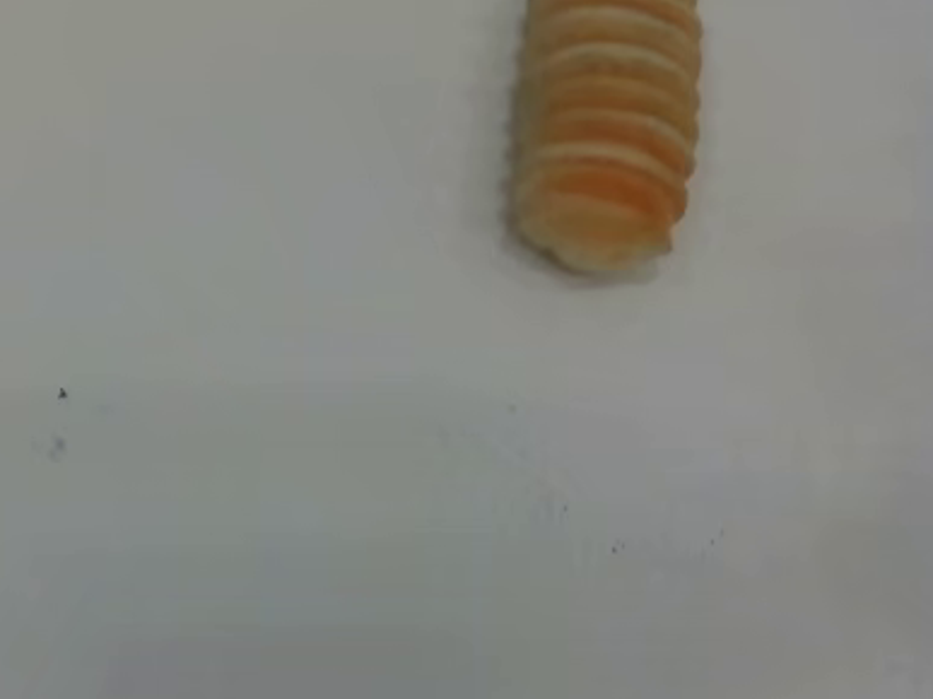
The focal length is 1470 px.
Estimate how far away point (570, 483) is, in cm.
49.3
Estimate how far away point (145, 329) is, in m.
0.526
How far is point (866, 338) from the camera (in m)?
0.518
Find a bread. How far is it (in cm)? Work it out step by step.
Location: (608, 114)
Endpoints: (513, 115), (698, 121)
Apparent size = sqrt((698 - 513)^2 + (121 - 115)^2) = 185 px
Actual size ≈ 6.5 cm
Depth = focal length * actual size / apparent size = 1470 * 6.5 / 185 = 51.6 cm
